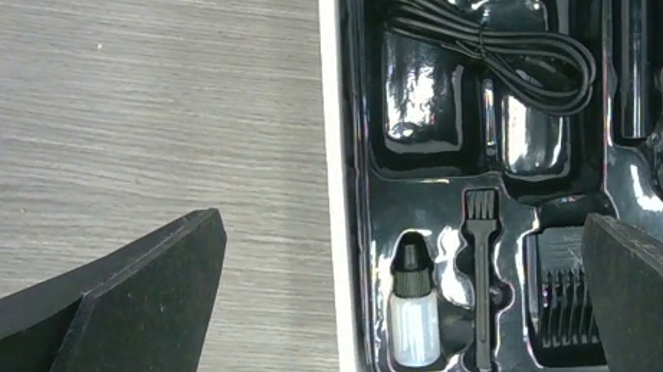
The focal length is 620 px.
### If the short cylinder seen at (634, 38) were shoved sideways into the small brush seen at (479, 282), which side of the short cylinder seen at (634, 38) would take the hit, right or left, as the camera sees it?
left

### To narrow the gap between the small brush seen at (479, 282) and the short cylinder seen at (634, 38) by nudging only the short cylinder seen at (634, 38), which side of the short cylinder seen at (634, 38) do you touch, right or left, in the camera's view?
right

